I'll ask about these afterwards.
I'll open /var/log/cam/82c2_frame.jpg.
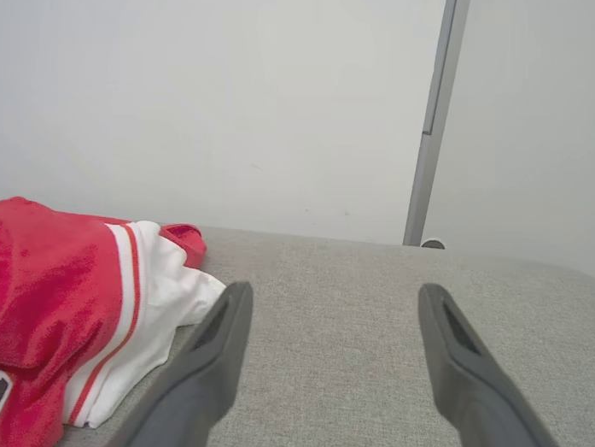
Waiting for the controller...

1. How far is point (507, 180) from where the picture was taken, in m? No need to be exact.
0.63 m
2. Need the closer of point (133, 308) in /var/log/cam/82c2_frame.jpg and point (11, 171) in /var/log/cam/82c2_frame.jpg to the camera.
Point (133, 308) in /var/log/cam/82c2_frame.jpg
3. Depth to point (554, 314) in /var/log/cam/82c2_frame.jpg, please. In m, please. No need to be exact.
0.36 m
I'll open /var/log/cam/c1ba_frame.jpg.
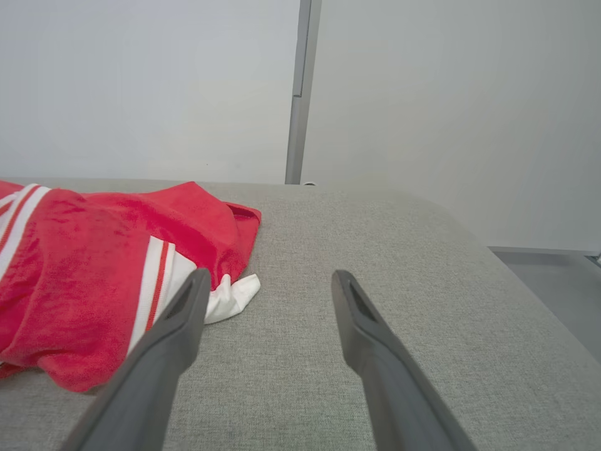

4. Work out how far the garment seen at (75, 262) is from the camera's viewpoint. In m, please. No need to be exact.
0.15 m
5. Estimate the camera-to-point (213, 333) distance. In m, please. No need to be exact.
0.21 m
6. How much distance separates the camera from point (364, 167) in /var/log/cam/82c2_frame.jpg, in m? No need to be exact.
0.61 m
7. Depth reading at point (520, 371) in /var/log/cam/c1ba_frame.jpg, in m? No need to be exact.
0.23 m
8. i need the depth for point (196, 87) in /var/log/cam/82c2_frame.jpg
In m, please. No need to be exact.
0.57 m
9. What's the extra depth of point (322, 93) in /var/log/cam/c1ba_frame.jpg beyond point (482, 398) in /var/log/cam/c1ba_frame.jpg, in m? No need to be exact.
0.38 m
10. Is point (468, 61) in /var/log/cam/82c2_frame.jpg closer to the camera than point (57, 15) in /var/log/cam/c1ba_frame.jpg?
No
